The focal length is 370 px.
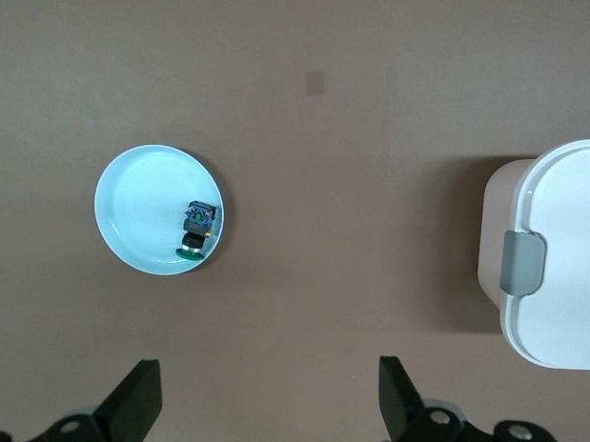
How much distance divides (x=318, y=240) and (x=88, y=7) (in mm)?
435

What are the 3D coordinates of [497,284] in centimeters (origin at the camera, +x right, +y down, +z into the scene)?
(21.5, 6.7, 38.9)

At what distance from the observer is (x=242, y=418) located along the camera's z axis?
0.587 metres

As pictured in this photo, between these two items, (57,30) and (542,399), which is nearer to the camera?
(57,30)

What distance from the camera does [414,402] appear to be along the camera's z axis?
0.372 feet

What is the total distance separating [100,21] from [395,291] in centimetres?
54.2

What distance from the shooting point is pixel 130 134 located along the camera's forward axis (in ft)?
1.677

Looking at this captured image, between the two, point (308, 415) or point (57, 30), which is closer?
point (57, 30)

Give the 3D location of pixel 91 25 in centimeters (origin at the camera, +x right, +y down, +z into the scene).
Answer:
(-26.8, -25.9, 48.7)

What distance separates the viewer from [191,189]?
51.8 cm

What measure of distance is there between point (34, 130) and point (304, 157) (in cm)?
38.4

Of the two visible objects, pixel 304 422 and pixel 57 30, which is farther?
pixel 304 422

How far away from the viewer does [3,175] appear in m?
0.537

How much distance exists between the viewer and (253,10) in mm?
470

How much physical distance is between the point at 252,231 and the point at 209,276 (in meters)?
0.095

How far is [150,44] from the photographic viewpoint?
1.596 ft

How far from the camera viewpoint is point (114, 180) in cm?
52.4

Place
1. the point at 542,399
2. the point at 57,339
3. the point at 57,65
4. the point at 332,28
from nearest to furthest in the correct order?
the point at 332,28, the point at 57,65, the point at 542,399, the point at 57,339

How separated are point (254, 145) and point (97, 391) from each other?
0.476 meters

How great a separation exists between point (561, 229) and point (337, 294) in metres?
0.287

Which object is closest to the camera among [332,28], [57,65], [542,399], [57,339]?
[332,28]

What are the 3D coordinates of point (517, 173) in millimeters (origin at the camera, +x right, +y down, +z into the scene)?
(229, -49, 379)

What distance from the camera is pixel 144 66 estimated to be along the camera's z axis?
1.615 feet
